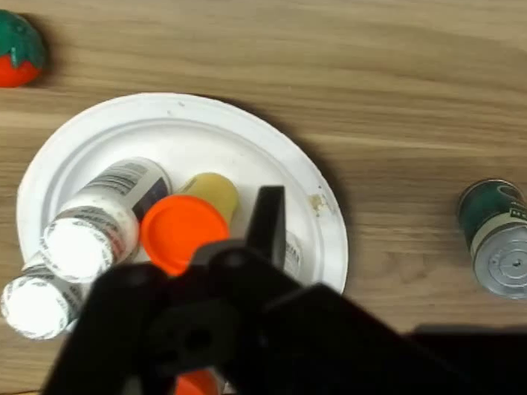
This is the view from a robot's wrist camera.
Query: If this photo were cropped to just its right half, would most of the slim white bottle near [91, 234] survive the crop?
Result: no
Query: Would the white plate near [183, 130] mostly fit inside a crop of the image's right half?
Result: no
